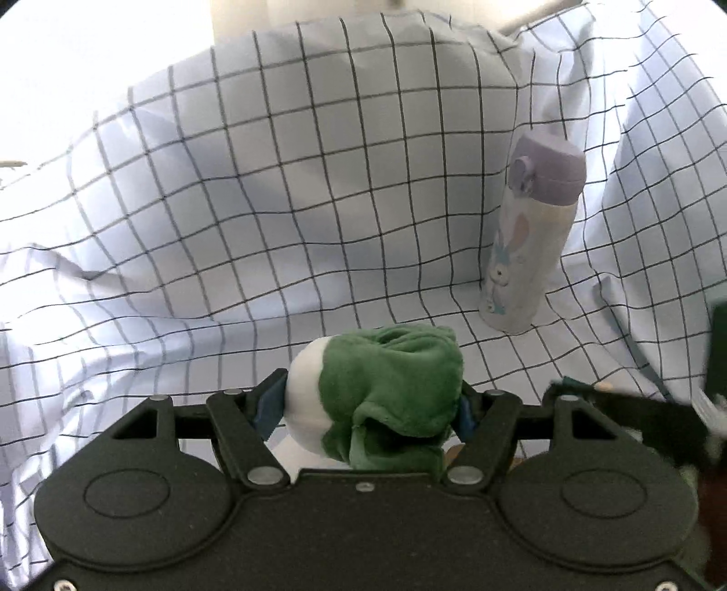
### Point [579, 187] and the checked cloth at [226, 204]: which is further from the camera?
checked cloth at [226, 204]

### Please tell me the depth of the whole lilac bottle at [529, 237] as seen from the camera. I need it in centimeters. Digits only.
24.5

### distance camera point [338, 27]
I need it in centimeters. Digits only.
20.9

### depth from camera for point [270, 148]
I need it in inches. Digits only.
9.7

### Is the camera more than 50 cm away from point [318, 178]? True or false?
False.

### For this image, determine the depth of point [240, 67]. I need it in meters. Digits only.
0.206

